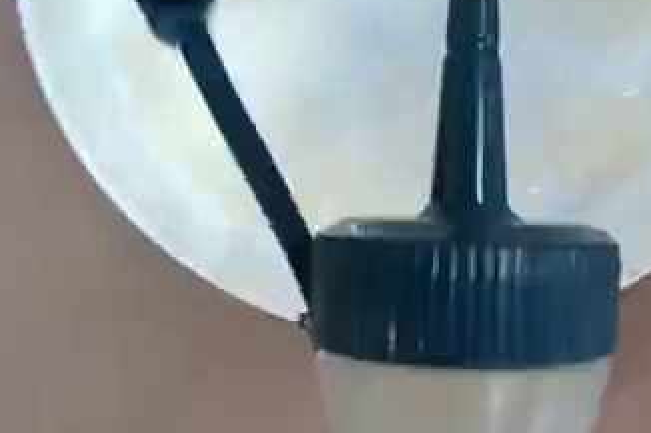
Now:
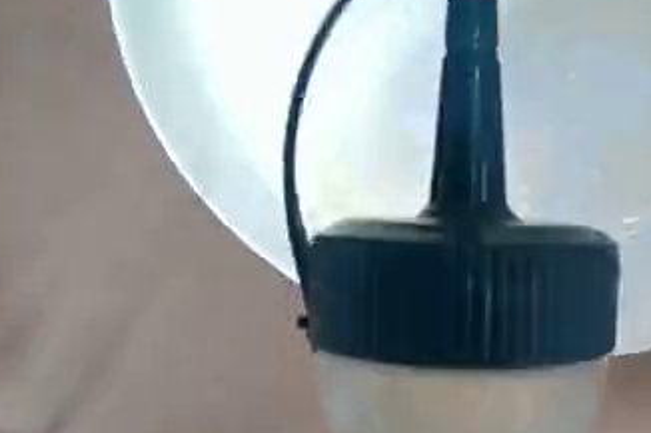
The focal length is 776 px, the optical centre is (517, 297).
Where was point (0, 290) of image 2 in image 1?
out of view
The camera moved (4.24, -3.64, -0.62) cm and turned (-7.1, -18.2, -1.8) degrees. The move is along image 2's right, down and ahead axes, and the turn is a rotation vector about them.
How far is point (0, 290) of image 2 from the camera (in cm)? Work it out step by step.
Match in image 1: out of view, so can't triangulate
Depth ≈ 29.6 cm
